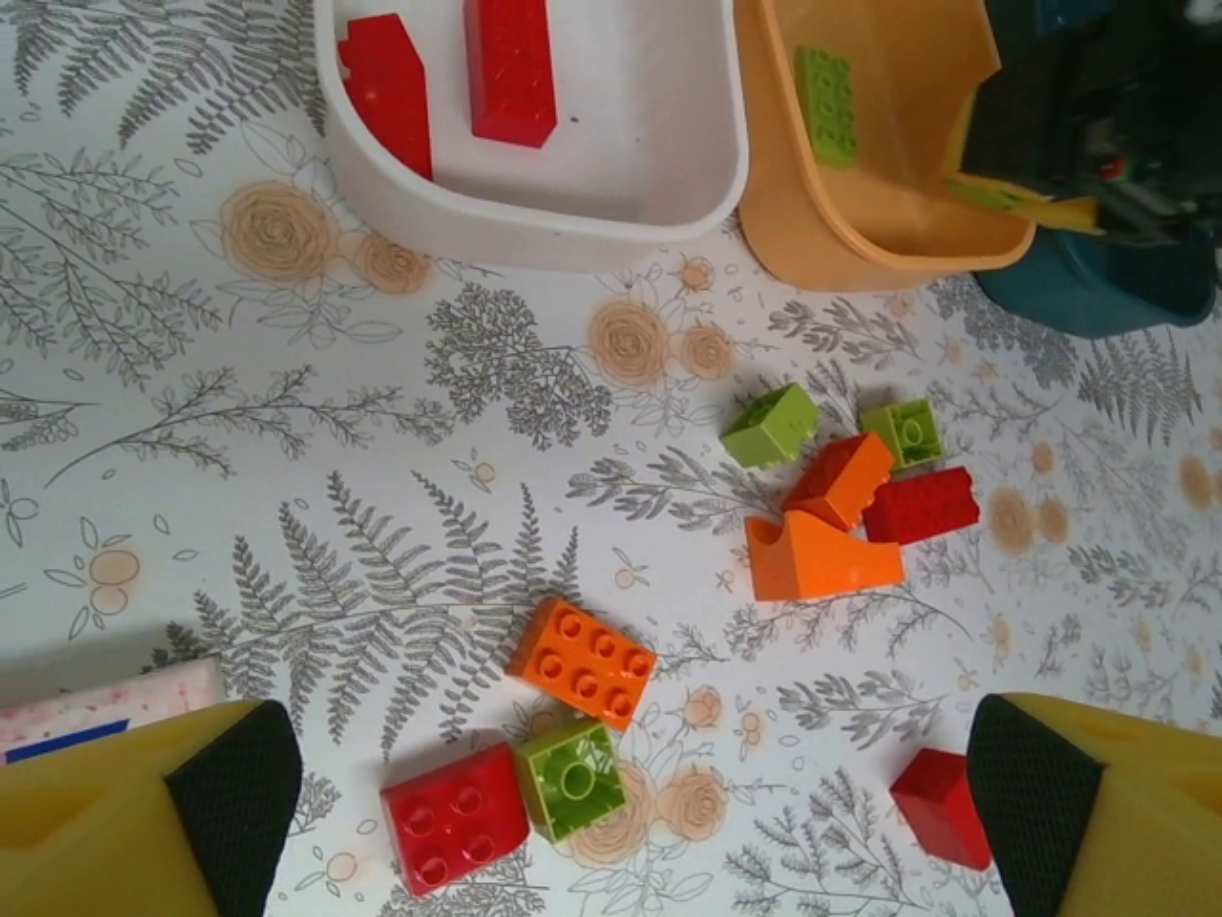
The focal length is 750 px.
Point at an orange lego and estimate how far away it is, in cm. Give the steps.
Pixel: (583, 663)
Opposite edges: (526, 630), (642, 692)
Size in pixels = sqrt((642 - 526)**2 + (692 - 630)**2) = 132 px
Real size ~ 5.1 cm
Depth = focal length * real size / size in pixels = 750 * 5.1 / 132 = 29.0 cm
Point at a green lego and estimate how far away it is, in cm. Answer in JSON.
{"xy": [573, 774], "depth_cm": 27.0}
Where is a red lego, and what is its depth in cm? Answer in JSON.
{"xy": [455, 818], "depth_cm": 24.6}
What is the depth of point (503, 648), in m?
0.283
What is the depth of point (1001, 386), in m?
0.452
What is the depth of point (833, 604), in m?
0.361
